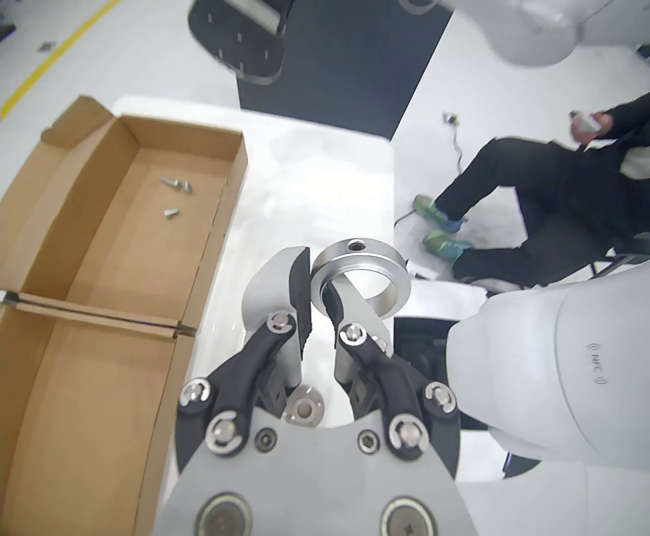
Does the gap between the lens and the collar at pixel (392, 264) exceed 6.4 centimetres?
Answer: yes
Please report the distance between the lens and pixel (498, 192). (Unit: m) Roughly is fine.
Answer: 1.48 metres
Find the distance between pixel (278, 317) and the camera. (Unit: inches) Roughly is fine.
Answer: 3 inches
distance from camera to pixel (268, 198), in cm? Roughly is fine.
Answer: 43 centimetres
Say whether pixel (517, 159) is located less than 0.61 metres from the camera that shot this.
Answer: no
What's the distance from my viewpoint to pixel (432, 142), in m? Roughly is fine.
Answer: 1.57 metres
